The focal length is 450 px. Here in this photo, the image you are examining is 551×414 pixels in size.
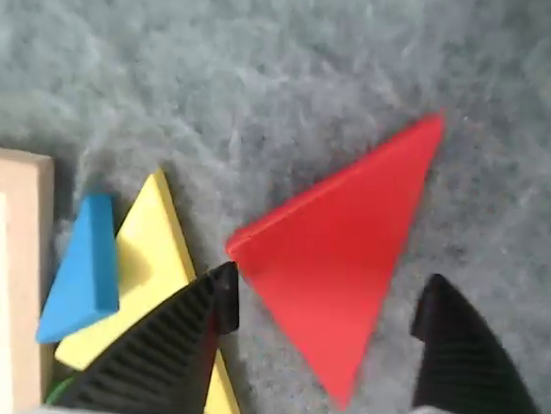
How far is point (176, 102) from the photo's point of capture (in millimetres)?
123

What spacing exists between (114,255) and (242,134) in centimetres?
4.9

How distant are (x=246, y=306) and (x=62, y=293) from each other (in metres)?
0.054

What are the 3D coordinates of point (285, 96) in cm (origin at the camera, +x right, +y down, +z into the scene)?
(0.3, -3.0, 12.2)

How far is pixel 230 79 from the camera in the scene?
0.397 feet

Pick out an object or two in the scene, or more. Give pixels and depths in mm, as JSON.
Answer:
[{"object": "red triangle", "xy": [345, 255], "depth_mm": 130}]

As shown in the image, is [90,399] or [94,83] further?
[94,83]

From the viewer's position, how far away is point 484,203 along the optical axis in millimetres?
133

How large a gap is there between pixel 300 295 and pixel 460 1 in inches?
3.55

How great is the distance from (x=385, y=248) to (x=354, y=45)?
0.186ft

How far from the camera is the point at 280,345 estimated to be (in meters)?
0.148

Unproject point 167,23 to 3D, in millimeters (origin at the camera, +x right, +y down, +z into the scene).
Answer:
(-28, -48, 116)

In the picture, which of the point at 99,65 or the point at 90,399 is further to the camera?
the point at 99,65

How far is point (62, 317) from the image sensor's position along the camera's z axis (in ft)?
0.403

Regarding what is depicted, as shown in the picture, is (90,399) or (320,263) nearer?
(90,399)

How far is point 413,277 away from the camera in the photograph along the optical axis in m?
0.141

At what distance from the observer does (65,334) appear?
0.412 ft

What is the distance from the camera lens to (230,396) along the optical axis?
0.148m
